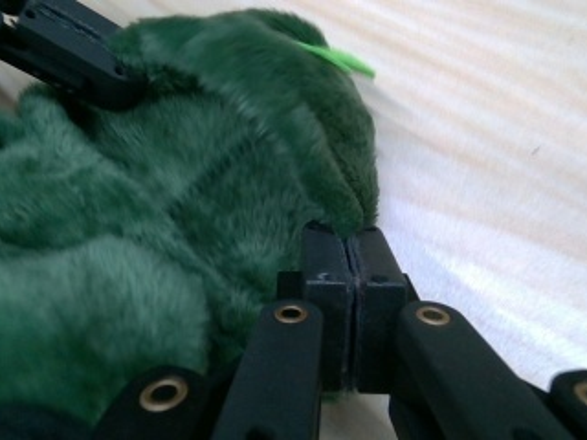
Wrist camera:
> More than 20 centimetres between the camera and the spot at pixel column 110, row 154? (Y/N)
N
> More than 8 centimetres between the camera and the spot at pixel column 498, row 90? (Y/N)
Y
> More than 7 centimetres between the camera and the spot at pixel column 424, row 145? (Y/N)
Y
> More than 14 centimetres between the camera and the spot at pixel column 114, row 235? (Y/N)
N
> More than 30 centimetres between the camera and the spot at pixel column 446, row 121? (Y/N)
N
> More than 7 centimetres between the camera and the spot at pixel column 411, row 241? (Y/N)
Y
